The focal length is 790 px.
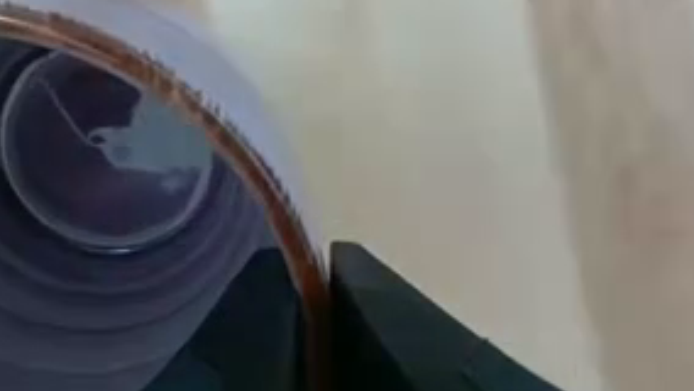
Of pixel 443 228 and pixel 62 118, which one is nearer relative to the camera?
pixel 62 118

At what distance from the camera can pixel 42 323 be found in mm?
146

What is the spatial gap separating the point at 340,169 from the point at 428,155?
2.5 cm

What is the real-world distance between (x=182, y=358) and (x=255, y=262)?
0.029 m

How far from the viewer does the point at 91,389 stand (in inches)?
5.48

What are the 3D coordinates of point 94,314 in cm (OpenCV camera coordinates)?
(-5.0, 2.3, 15.1)

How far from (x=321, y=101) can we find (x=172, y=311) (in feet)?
0.283

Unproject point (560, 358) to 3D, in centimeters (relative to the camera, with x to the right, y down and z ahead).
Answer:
(5.6, 4.3, 22.7)

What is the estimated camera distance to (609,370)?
9.02 inches

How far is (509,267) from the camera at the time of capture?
0.739 ft

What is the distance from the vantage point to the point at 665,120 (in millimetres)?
234

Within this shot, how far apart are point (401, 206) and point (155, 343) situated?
0.305 ft

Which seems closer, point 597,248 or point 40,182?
point 40,182

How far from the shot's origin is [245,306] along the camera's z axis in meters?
0.085

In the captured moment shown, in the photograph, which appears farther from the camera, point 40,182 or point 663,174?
point 663,174

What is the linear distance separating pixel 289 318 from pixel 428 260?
0.464ft

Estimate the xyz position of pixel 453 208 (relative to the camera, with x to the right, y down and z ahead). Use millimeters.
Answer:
(28, 3, 223)

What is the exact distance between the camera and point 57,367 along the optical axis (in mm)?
141

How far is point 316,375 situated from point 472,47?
0.151 meters

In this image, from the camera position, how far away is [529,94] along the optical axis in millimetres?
227

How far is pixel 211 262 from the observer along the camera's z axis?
155 mm
